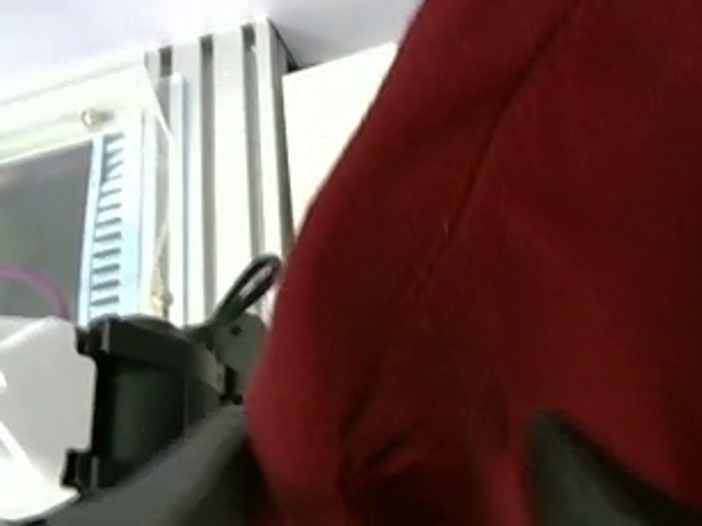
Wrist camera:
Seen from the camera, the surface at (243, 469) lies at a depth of 12.6 cm.
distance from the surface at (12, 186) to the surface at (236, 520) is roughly 53.3 cm
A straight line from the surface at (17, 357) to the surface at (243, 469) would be 20.3 cm long.
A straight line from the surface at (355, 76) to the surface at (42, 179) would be 21.7 cm long.
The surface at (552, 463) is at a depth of 12.0 cm.
